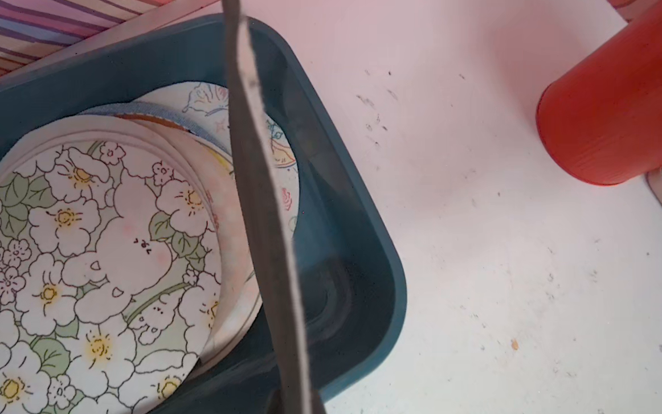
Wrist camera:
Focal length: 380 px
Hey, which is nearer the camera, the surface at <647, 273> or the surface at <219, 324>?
That would be the surface at <219, 324>.
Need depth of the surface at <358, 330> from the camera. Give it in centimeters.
Estimated at 27.0cm.
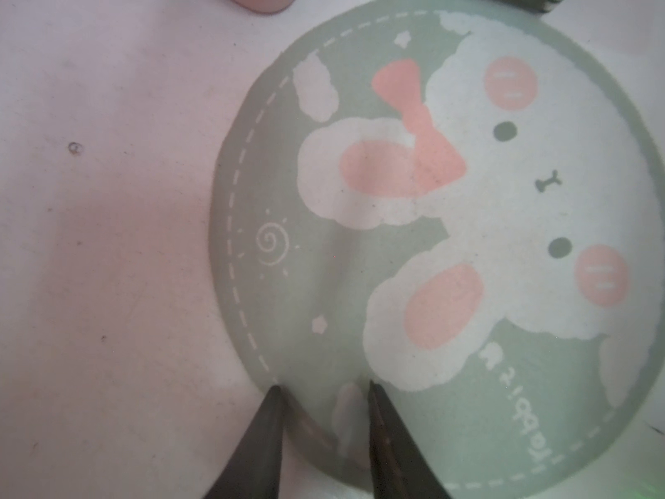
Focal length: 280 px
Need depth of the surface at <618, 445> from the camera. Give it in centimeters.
Estimated at 10.1cm.
